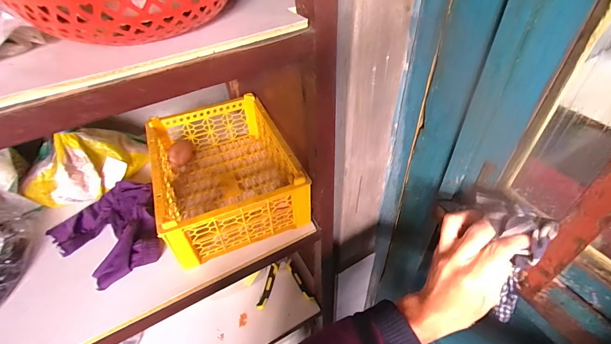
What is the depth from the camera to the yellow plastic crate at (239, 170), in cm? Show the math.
Edge pixels: (158, 236), (310, 179)
Actual size across the view ~ 30.9 cm
Apparent size = sqrt((310 - 158)**2 + (236 - 179)**2) = 162 px
Focal length ~ 310 px
Depth = focal length * actual size / apparent size = 310 * 30.9 / 162 = 59.1 cm
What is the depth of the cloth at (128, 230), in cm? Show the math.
Edge pixels: (59, 251), (151, 187)
Actual size across the view ~ 19.4 cm
Apparent size = sqrt((151 - 59)**2 + (251 - 187)**2) = 112 px
Depth = focal length * actual size / apparent size = 310 * 19.4 / 112 = 53.7 cm
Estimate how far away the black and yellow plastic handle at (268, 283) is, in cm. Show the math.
Edge pixels: (276, 263), (259, 309)
Actual size across the view ~ 13.0 cm
Apparent size = sqrt((276 - 259)**2 + (309 - 263)**2) = 49 px
Depth = focal length * actual size / apparent size = 310 * 13.0 / 49 = 82.2 cm
